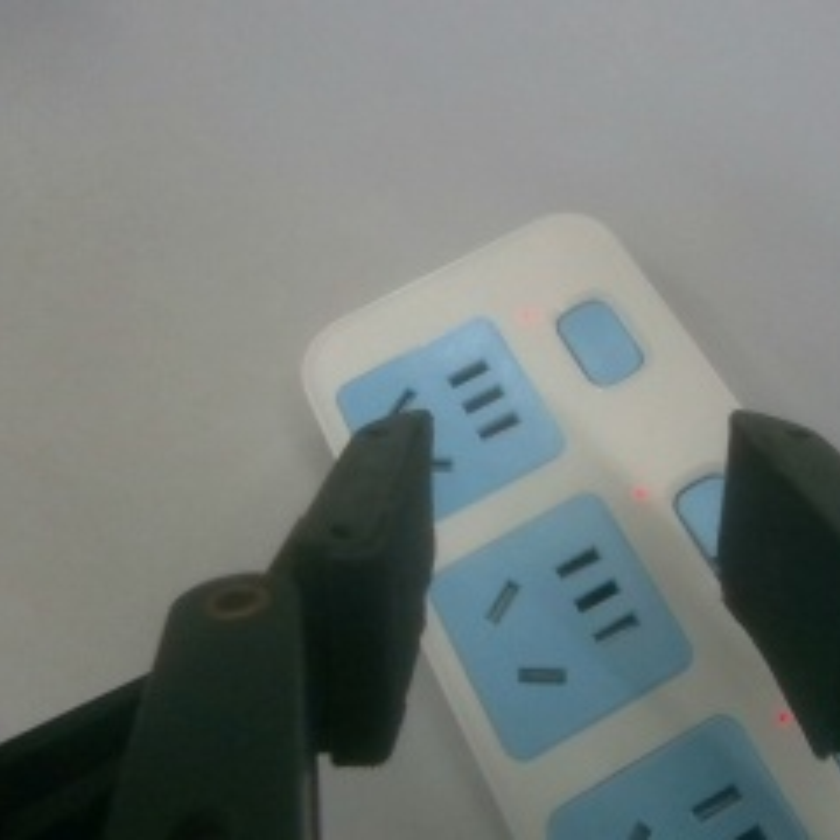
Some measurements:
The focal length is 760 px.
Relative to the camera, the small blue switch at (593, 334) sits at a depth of 5.8 inches.
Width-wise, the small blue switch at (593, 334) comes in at 0.5 inches.
